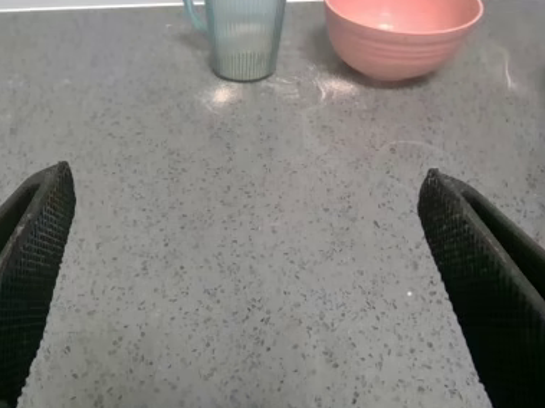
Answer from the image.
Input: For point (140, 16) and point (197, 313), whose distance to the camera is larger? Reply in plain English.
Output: Given point (140, 16) and point (197, 313), the farther one from the lens is point (140, 16).
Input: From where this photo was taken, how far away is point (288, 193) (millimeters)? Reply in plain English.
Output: The z-distance from the camera to point (288, 193) is 412 mm.
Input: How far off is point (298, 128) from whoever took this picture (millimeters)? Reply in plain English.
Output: Point (298, 128) lies at roughly 477 mm from the camera.
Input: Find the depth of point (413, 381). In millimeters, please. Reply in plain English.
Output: Relative to the camera, point (413, 381) sits at a depth of 304 mm.
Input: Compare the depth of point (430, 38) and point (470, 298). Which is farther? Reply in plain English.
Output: Ranking point (430, 38) and point (470, 298) by depth, the farther comes out as point (430, 38).
